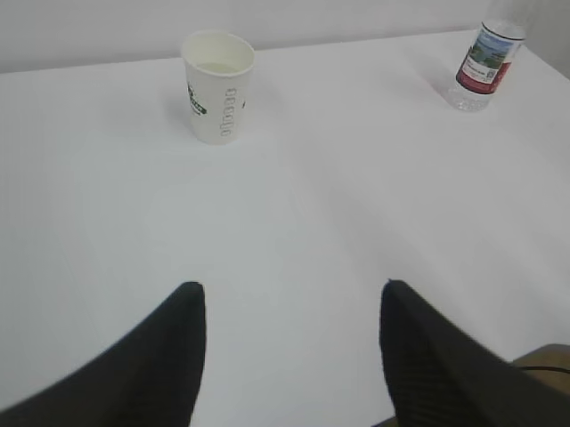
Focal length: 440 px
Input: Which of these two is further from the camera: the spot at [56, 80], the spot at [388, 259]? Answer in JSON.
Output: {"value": "spot at [56, 80]"}
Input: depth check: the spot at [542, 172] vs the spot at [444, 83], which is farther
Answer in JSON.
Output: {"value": "spot at [444, 83]"}
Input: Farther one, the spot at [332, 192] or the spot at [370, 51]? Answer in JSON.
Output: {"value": "spot at [370, 51]"}
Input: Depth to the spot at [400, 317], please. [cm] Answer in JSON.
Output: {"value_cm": 10.4}
